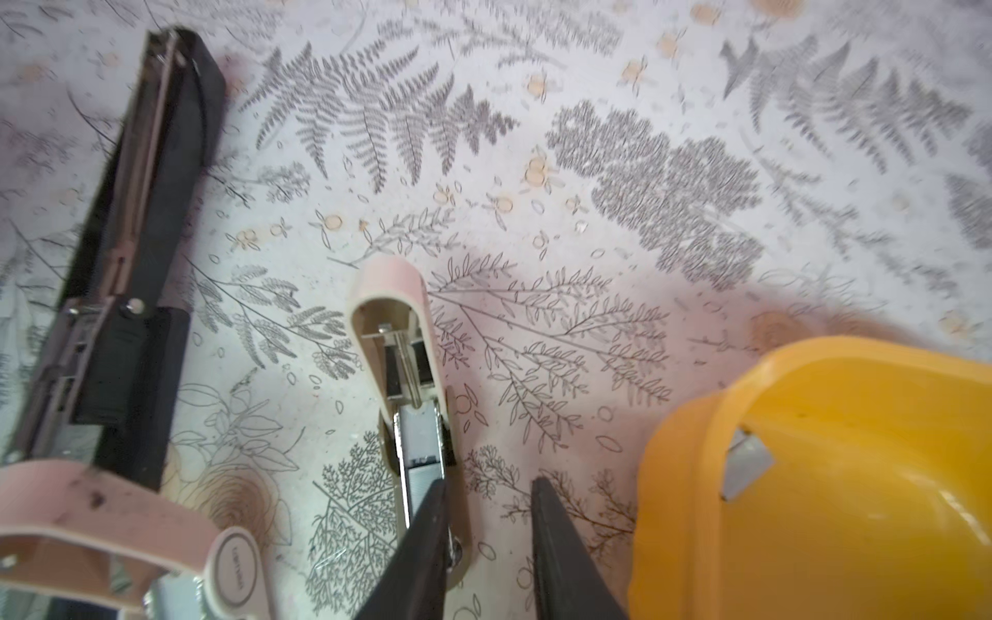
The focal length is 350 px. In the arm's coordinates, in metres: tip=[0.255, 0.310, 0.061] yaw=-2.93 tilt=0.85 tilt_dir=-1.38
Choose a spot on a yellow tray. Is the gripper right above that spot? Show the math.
Yellow tray: at (859, 530)
Spot straight below the gripper: (483, 482)
Gap right in the image: about 0.149 m
Gap up in the image: about -0.018 m
Image right, in the arm's axes = (cos(yaw), sin(yaw)) = (cos(-2.93), sin(-2.93)) = (-0.978, -0.210)
Image up, in the arm's axes = (-sin(yaw), cos(yaw)) = (0.210, -0.978)
Move = gap right * image right + gap up * image up = 0.149 * (-0.978, -0.210) + (-0.018) * (0.210, -0.978) = (-0.150, -0.014) m
Target = tip + move = (0.255, 0.310) + (-0.150, -0.014) = (0.105, 0.296) m
Distance to move = sqrt((-0.150)^2 + (-0.014)^2) = 0.151 m
Lined up (within 0.02 m)? 0.151 >= 0.02, so no
